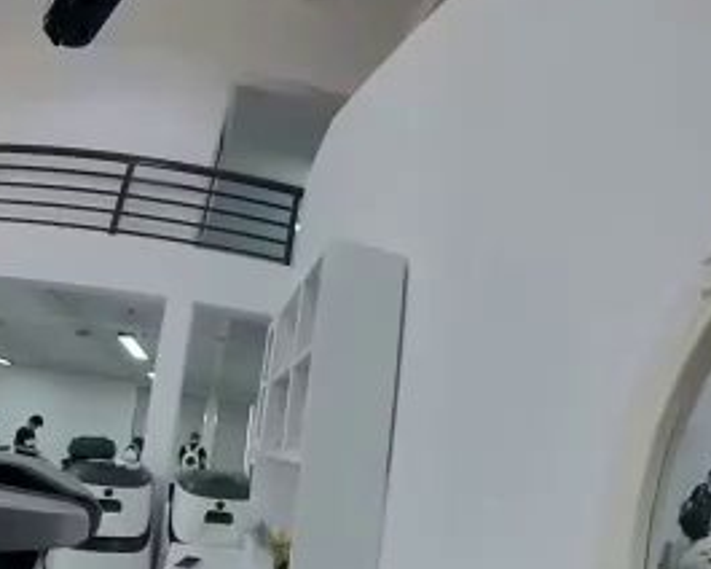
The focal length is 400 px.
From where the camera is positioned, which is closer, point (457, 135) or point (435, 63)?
point (457, 135)

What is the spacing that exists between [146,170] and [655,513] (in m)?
4.408

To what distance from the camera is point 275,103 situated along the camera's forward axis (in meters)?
5.017

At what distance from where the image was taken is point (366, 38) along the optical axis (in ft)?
15.721

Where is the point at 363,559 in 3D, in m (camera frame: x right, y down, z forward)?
(0.039, 0.763, 0.962)

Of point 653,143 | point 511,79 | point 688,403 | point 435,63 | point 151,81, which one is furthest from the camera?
point 151,81

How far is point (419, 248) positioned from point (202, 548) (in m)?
1.693

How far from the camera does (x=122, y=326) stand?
412.5cm

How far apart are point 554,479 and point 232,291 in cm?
318.6

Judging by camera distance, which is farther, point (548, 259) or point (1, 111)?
point (1, 111)

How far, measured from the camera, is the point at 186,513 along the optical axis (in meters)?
2.001

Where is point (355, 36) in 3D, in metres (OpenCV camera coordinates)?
(0.046, -2.947, 4.772)

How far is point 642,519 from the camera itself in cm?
35.8

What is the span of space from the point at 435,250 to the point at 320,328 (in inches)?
15.03

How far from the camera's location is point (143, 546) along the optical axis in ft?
6.259

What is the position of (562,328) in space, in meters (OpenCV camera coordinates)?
(0.318, 0.055, 0.601)

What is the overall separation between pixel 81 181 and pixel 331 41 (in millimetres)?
3129

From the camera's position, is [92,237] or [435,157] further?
[92,237]

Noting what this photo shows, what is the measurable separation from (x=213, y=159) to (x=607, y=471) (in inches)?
176.38

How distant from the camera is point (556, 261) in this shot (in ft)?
2.148

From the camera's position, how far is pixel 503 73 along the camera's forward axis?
0.968 m

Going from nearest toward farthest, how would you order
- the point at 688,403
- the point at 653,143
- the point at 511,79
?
the point at 688,403, the point at 653,143, the point at 511,79

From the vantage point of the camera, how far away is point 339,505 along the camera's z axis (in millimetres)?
994
